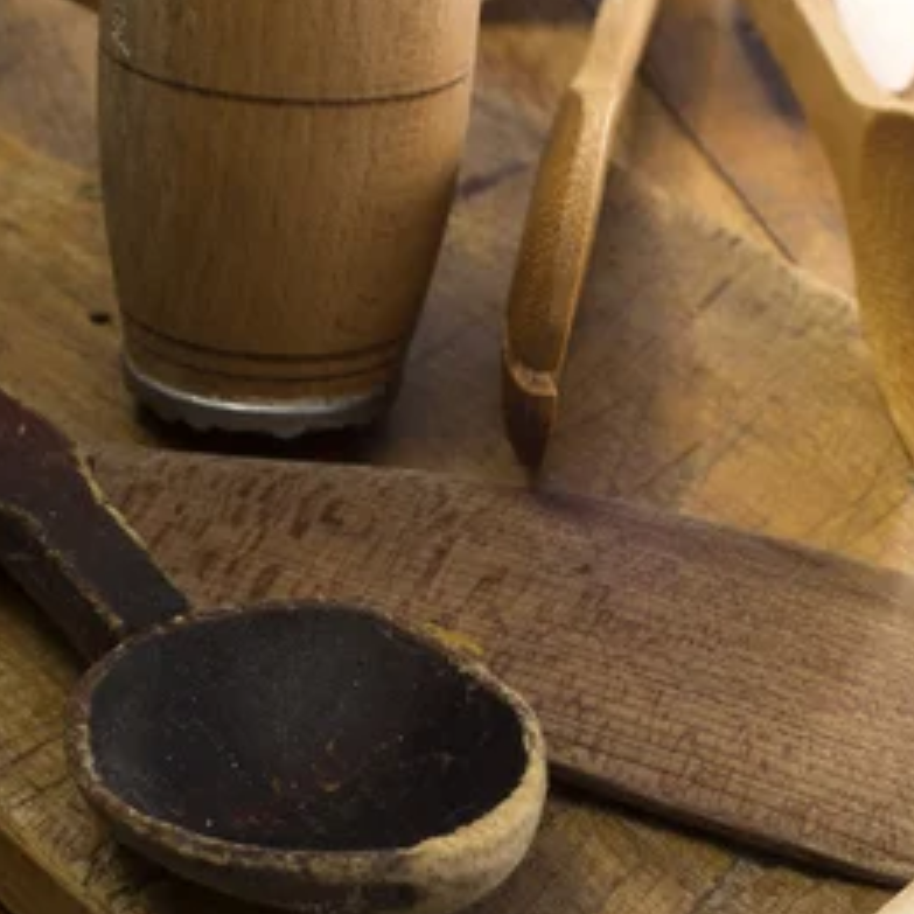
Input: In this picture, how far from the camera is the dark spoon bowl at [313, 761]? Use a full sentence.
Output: The depth of the dark spoon bowl at [313, 761] is 45.3 cm.
